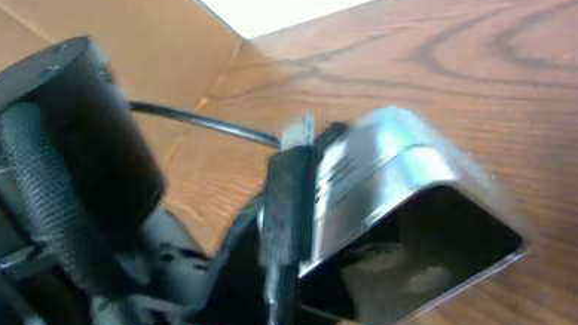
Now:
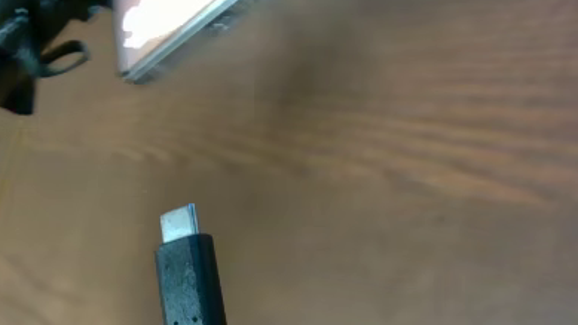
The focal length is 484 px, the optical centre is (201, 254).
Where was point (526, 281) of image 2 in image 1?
out of view
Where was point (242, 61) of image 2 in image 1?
hidden
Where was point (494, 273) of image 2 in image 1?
out of view
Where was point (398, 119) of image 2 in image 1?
[545, 308]
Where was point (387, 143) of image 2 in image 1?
out of view
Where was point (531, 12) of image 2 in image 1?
out of view
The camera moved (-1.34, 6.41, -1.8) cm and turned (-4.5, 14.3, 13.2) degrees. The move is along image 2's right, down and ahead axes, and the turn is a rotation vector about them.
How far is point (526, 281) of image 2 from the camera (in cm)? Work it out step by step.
Same point in image 1: out of view, so can't triangulate
Depth ~ 25.3 cm
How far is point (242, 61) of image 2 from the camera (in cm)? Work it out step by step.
Same point in image 1: hidden, so can't triangulate
Depth ~ 47.6 cm
